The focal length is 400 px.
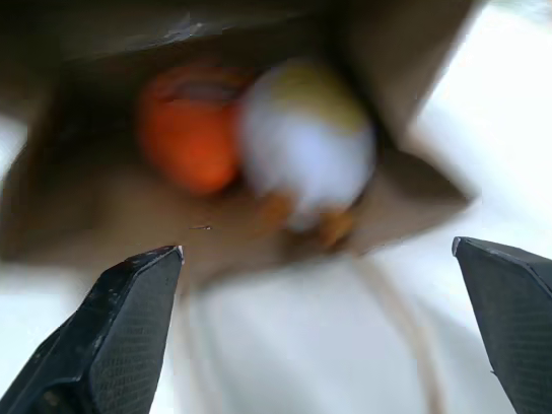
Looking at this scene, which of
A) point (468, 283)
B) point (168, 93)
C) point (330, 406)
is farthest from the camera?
point (168, 93)

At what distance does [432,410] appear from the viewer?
0.13m

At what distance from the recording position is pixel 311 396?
140mm

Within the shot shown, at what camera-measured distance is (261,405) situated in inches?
5.47

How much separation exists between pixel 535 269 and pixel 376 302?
0.297 feet

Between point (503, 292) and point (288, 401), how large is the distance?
89 millimetres

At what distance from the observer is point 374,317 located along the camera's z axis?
0.15m

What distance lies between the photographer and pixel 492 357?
0.08 metres

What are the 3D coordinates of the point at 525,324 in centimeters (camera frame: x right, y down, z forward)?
(4.6, 2.2, 7.2)

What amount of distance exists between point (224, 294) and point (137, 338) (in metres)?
0.10

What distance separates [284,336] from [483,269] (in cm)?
8.8

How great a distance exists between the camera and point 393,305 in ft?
0.51

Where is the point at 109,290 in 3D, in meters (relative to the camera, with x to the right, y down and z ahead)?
(-0.029, 0.015, 0.071)

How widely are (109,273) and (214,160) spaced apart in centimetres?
11.1

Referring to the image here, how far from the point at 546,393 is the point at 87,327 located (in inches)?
3.07

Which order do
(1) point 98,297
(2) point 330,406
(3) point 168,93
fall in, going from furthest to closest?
(3) point 168,93 > (2) point 330,406 > (1) point 98,297

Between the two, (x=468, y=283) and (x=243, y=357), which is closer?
(x=468, y=283)

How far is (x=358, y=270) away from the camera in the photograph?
0.546 ft

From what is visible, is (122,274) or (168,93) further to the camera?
(168,93)

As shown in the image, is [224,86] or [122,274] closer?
[122,274]

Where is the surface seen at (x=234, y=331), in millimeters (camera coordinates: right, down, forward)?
(-16, 50, 159)

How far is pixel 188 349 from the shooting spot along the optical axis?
15.5 centimetres

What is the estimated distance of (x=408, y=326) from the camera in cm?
15.0
